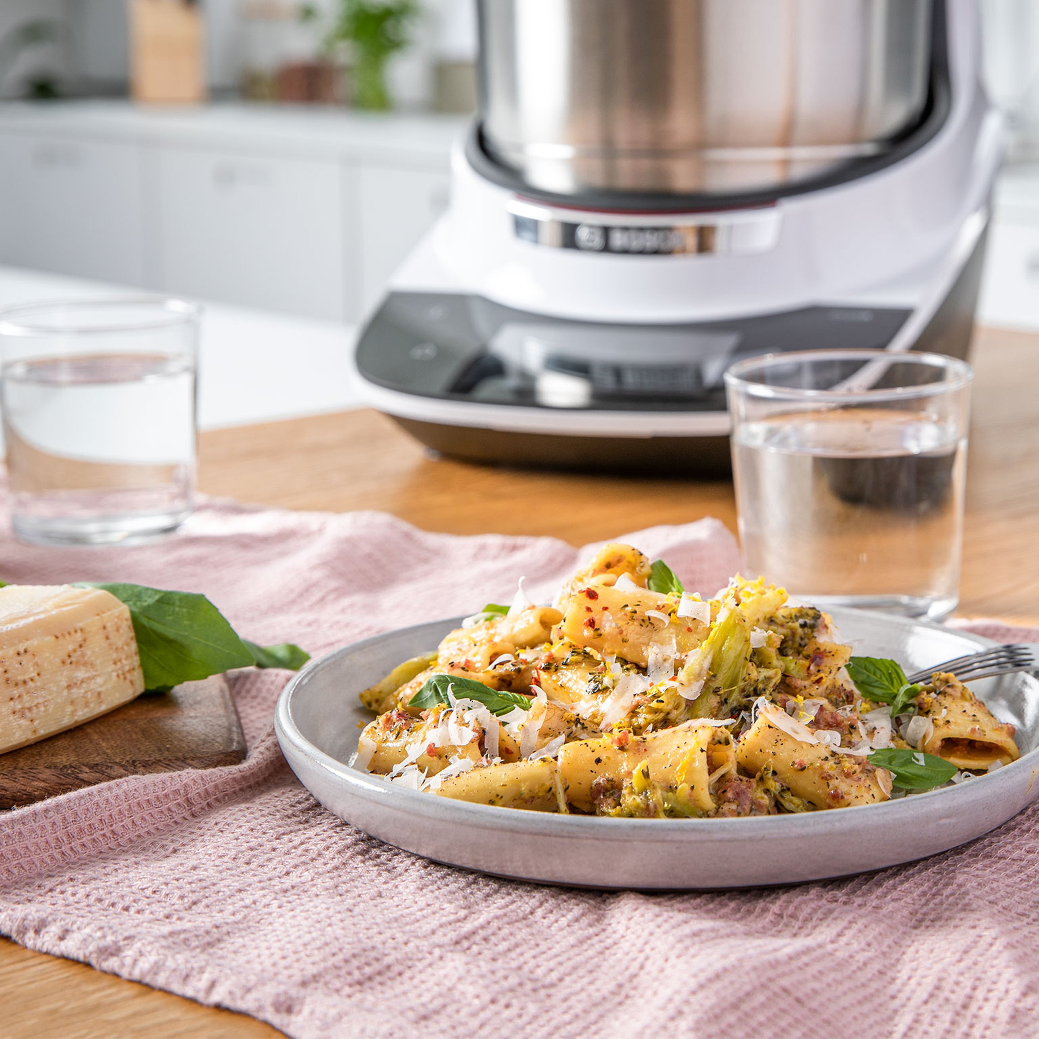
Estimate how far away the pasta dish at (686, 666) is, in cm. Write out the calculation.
Endpoints: (359, 695), (1018, 746)
Real span: about 22.2 cm
Apparent span = sqrt((1018 - 359)^2 + (746 - 695)^2) = 661 px
Focal length: about 1590 px
Depth = focal length * real span / apparent span = 1590 * 22.2 / 661 = 53.4 cm
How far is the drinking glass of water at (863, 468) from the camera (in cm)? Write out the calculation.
Endpoints: (853, 350), (853, 606)
Real span: about 12.3 cm
Apparent span = 606 - 350 = 256 px
Depth = focal length * real span / apparent span = 1590 * 12.3 / 256 = 76.4 cm
